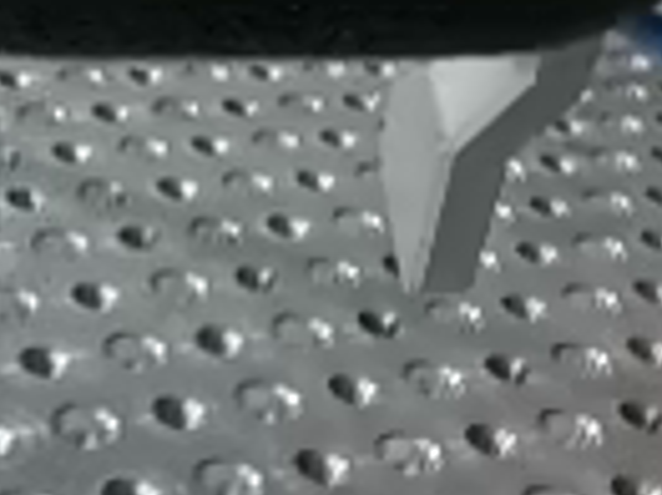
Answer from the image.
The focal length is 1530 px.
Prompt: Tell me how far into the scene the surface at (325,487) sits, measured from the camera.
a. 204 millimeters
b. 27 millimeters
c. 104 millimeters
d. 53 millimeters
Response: a

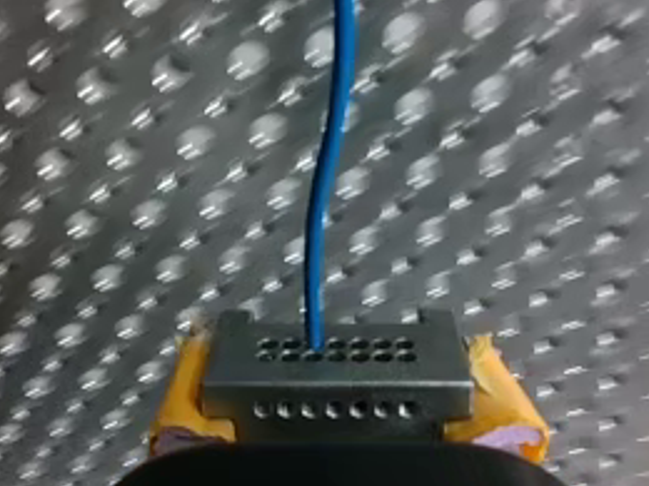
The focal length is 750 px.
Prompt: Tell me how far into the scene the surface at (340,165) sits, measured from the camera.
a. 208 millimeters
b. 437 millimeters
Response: a

